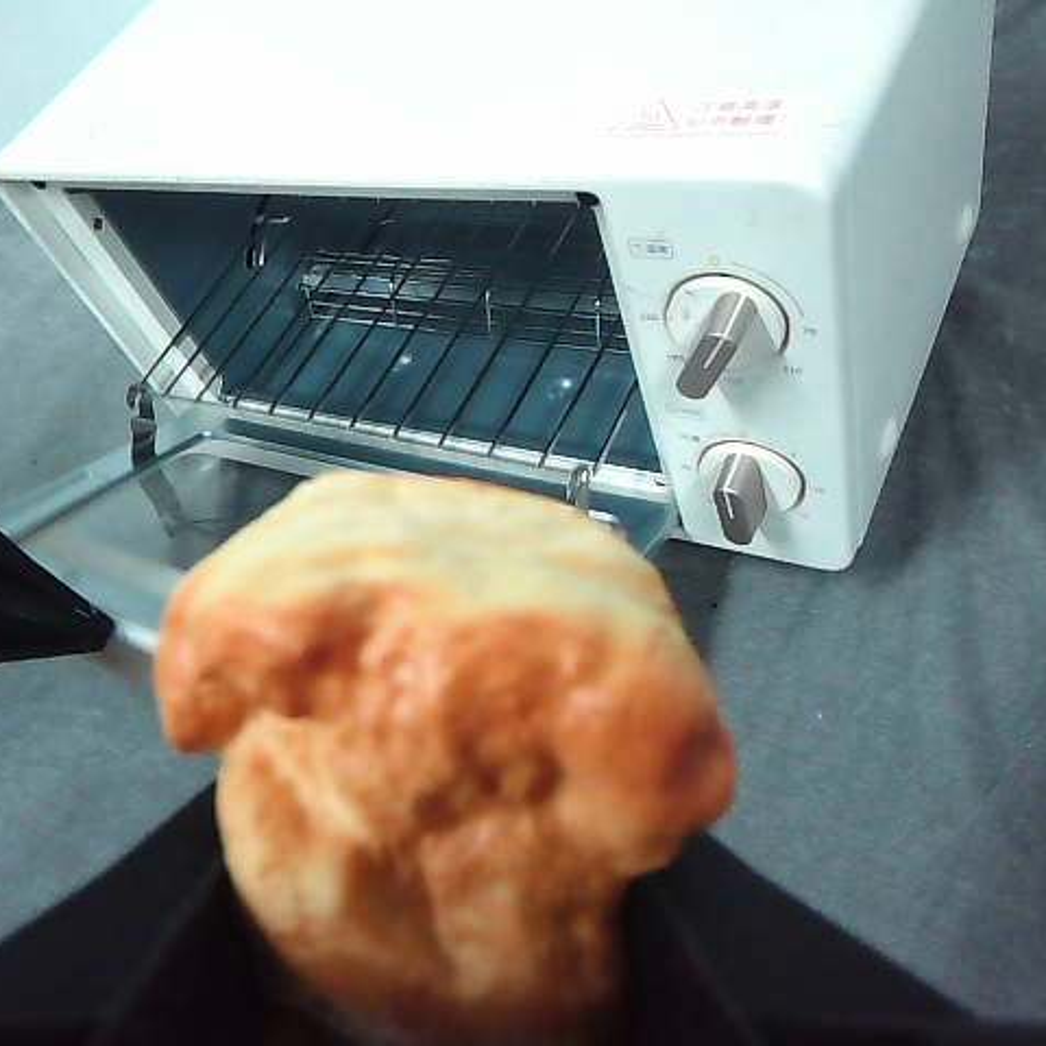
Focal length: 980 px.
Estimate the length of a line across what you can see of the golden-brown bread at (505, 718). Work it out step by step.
Real size ≈ 4.3 cm
Edges: (224, 846), (686, 636)
Size in the image = √((686 − 224)² + (846 − 636)²) = 507 px
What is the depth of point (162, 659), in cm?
8.5
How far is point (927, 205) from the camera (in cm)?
34.1
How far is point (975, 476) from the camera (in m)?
0.40
